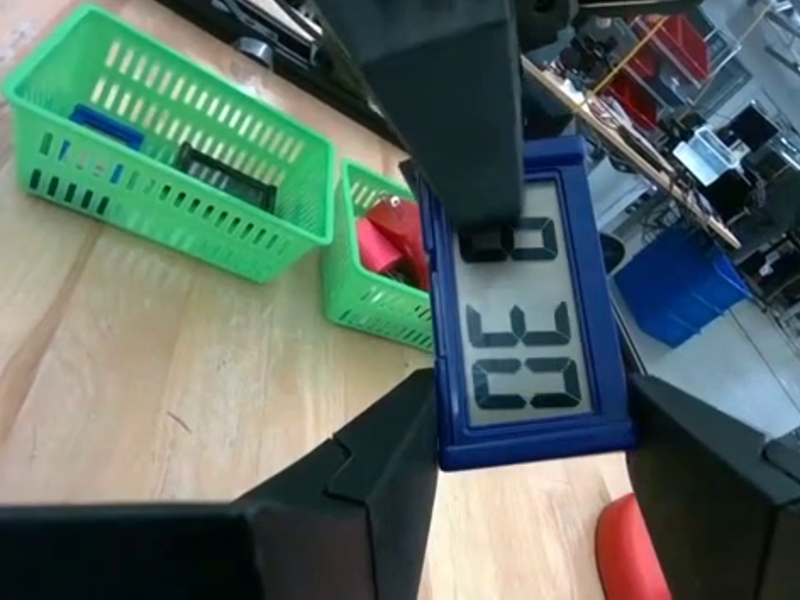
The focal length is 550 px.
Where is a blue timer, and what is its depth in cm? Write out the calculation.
Location: (531, 385)
Endpoints: (432, 314), (607, 291)
Size in the image = sqrt((607 - 432)^2 + (314 - 291)^2) = 177 px
Actual size: about 3.2 cm
Distance from the camera = focal length * actual size / size in the image = 550 * 3.2 / 177 = 9.9 cm
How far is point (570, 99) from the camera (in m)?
2.16
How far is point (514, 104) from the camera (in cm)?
9.3
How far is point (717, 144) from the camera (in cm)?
267.2
